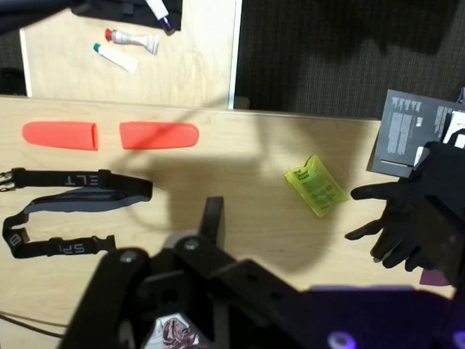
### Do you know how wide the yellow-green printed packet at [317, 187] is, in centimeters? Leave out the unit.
5.8

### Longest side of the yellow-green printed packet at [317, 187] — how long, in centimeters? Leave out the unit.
8.6

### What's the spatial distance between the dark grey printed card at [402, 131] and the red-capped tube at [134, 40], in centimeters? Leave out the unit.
43.8

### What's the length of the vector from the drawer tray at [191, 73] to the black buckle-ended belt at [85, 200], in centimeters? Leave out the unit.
26.7

